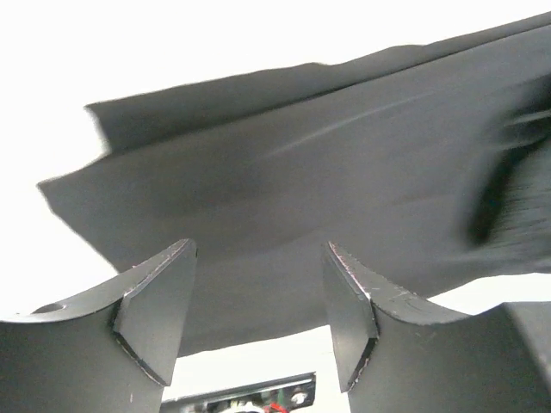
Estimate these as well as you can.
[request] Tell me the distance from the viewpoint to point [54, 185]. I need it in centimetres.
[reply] 19.0 cm
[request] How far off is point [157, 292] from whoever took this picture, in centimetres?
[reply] 10.4 cm
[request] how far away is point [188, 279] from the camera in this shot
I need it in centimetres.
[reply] 14.2 cm
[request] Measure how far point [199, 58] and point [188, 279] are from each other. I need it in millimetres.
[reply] 104 mm
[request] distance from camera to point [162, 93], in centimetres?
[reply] 16.9 cm
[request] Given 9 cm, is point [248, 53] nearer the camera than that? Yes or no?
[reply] no
